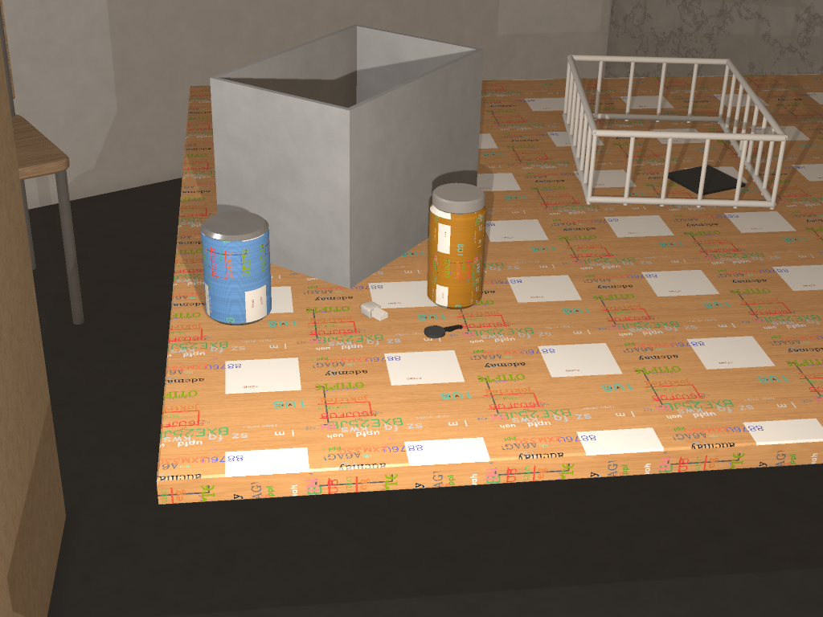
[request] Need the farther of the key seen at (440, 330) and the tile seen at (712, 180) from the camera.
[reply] the tile
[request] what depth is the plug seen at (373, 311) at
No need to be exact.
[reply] about 1.4 m
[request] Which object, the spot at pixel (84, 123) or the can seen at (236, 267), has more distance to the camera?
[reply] the spot at pixel (84, 123)
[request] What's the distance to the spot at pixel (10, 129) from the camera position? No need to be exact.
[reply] about 2.1 m
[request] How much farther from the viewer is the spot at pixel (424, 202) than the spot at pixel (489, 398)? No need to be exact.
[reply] about 0.3 m
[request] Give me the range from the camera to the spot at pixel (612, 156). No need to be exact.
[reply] about 1.9 m
